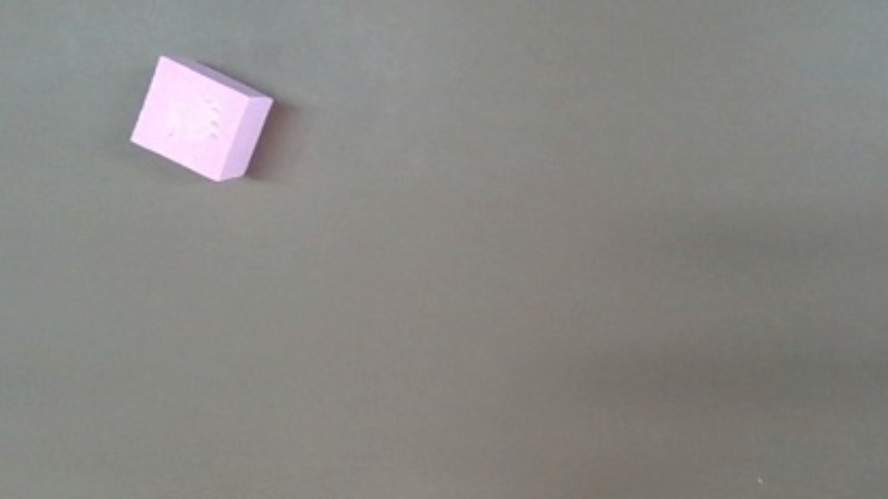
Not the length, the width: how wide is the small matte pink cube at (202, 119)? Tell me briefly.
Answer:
Approximately 0.073 meters.
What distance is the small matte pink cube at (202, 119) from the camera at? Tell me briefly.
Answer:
It's roughly 0.542 meters from the lens.
